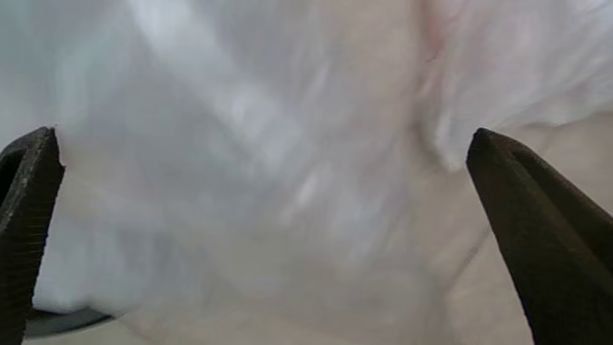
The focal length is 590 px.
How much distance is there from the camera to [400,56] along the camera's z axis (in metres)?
0.513

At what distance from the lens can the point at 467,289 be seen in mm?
518

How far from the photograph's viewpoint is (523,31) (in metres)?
0.441

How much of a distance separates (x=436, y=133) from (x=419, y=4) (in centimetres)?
12.4

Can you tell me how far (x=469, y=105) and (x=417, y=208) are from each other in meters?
0.108

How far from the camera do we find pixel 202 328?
503 mm

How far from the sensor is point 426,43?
1.635 ft

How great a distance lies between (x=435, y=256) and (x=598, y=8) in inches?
8.69

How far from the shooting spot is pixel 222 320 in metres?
0.506

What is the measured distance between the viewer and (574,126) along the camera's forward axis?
0.522 m

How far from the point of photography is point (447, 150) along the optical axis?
0.459m

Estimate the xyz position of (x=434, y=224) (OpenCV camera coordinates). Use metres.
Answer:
(0.104, 0.044, 0.515)

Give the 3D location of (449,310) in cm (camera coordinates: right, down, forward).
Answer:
(11.7, 11.6, 51.7)

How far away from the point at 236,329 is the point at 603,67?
346 mm

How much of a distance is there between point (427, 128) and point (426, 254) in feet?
0.380

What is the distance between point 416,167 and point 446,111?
3.11 inches

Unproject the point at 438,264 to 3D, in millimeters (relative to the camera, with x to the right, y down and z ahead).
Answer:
(107, 77, 516)

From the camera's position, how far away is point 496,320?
1.704 feet
